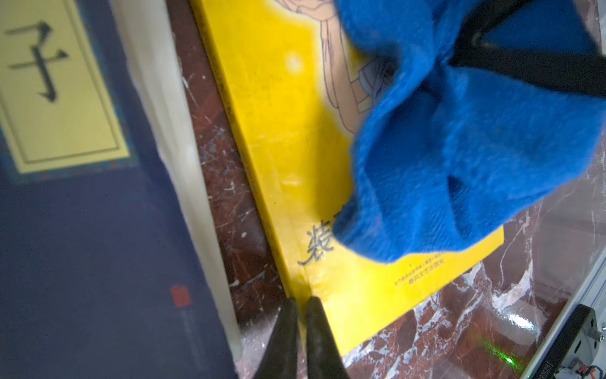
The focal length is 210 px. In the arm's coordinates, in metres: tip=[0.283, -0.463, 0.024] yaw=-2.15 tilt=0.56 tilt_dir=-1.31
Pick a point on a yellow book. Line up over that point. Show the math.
Yellow book: pixel (301, 88)
Spot straight below the gripper: (300, 306)
Error right in the picture ~ -0.002 m
Error up in the picture ~ 0.088 m
Picture right, in the arm's axes = (cos(yaw), sin(yaw)) = (cos(-2.15), sin(-2.15)) = (-0.547, -0.837)
Picture up, in the arm's axes = (-sin(yaw), cos(yaw)) = (0.837, -0.547)
Move = error right * picture right + error up * picture up = -0.002 * (-0.547, -0.837) + 0.088 * (0.837, -0.547) = (0.075, -0.046) m
Goal = tip + move = (0.283, -0.463) + (0.075, -0.046) = (0.358, -0.509) m
Length of the move = sqrt(0.075**2 + (-0.046)**2) = 0.088 m
Lined up before the move (within 0.02 m)? 0.088 >= 0.02, so no
